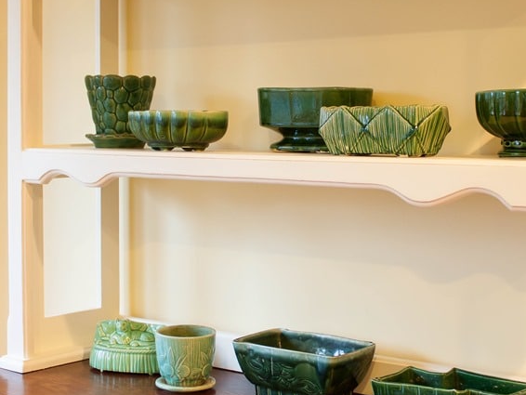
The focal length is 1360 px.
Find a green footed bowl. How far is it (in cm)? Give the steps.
Pixel: (178, 128)
Edge pixels: (130, 127), (227, 128)
Size in pixels = sqrt((227 - 130)^2 + (128 - 127)^2) = 97 px
Actual size: about 16.7 cm
Distance = focal length * actual size / size in pixels = 1360 * 16.7 / 97 = 234.1 cm
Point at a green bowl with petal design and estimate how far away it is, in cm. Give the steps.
Pixel: (303, 367)
Edge pixels: (238, 360), (366, 371)
Size in pixels = sqrt((366 - 238)^2 + (371 - 360)^2) = 128 px
Actual size: about 21.5 cm
Distance = focal length * actual size / size in pixels = 1360 * 21.5 / 128 = 228.4 cm
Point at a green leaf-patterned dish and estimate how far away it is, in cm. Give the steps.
Pixel: (385, 129)
Edge pixels: (319, 129), (450, 129)
Size in pixels = 450 - 319 = 131 px
Actual size: about 20.4 cm
Distance = focal length * actual size / size in pixels = 1360 * 20.4 / 131 = 211.8 cm
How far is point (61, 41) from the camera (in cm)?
284.9
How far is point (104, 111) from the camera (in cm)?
252.7
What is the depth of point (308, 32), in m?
2.492
